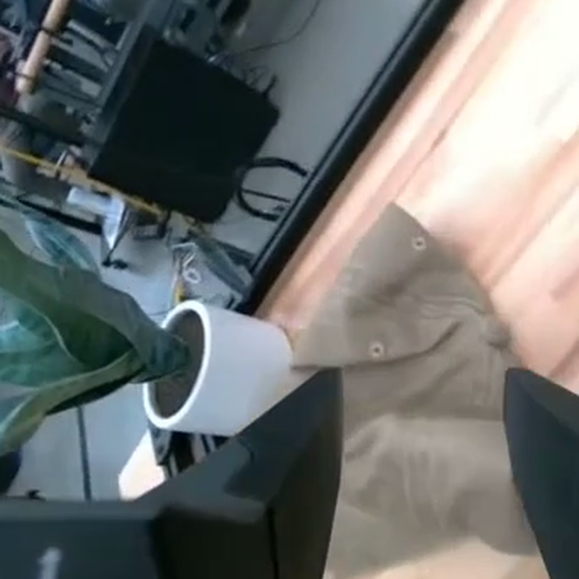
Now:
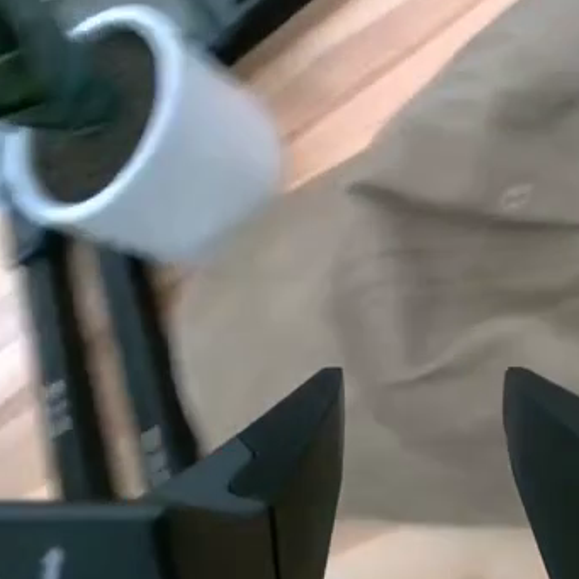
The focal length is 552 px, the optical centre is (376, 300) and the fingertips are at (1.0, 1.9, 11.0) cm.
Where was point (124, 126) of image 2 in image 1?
[193, 363]
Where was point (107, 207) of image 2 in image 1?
[191, 409]
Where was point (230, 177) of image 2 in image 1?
[255, 372]
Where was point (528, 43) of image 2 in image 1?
[358, 270]
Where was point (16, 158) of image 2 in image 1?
[146, 398]
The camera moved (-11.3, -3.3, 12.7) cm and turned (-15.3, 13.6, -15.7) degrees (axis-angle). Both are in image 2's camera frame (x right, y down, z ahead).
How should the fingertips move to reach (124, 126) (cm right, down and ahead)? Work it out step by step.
Match in image 1: (193, 363)
Lens distortion: small
Without the rotation = (193, 363) rotated by (15.3, -13.6, 15.7) degrees = (37, 135)
Disparity in x = 37 - 124 = -87 px
Pixels from centre = 37 - 376 = -339 px
Depth = (focal length · move right - pixels from centre · move ahead) / disparity = (552 · (-11.3) - (-339) · 12.7) / (-87) = (-6237.6 - (-4305.3)) / (-87) = -1932.3 / (-87) = 22.2 cm
Right of the camera = (x - centre x) · depth / focal length = (124 - 376) · 22.2 / 552 = -10.1 cm
Down from the camera = (y - centre y) · depth / focal length = (126 - 300) · 22.2 / 552 = -7.0 cm
Offset = (right, down, depth) - fingertips = (-10.1, -7.0, 22.2) - (1.0, 1.9, 11.0) = (-11.1, -8.9, 11.2) cm
Between the fingers? no
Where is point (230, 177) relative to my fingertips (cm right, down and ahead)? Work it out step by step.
Match in image 1: (255, 372)
Lens distortion: small
Without the rotation = (255, 372) rotated by (15.3, -13.6, 15.7) degrees = (110, 166)
Disparity in x = 110 - 230 = -120 px
Pixels from centre = 110 - 376 = -266 px
Depth = (focal length · move right - pixels from centre · move ahead) / disparity = (552 · (-11.3) - (-266) · 12.7) / (-120) = (-6237.6 - (-3378.2)) / (-120) = -2859.4 / (-120) = 23.8 cm
Right of the camera = (x - centre x) · depth / focal length = (230 - 376) · 23.8 / 552 = -6.3 cm
Down from the camera = (y - centre y) · depth / focal length = (177 - 300) · 23.8 / 552 = -5.3 cm
Offset = (right, down, depth) - fingertips = (-6.3, -5.3, 23.8) - (1.0, 1.9, 11.0) = (-7.3, -7.2, 12.8) cm
Between the fingers? no
